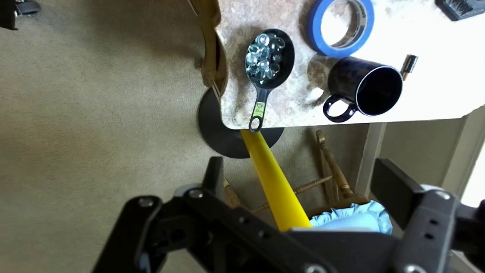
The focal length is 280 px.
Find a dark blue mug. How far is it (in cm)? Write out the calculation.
Pixel: (346, 75)
Endpoints: (327, 86), (398, 99)
Apparent span = √((398 - 327)² + (99 - 86)²) = 72 px
Real span ≈ 11.7 cm
Distance from the camera = focal length × real span / apparent span = 280 × 11.7 / 72 = 45.5 cm
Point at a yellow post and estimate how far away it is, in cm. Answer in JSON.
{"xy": [275, 178], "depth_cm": 67.8}
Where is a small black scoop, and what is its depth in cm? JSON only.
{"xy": [261, 99], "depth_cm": 46.1}
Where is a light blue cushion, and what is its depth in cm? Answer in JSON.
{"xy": [352, 218], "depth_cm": 81.6}
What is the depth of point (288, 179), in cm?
126.7
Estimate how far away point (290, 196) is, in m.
0.623
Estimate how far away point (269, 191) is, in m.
0.656
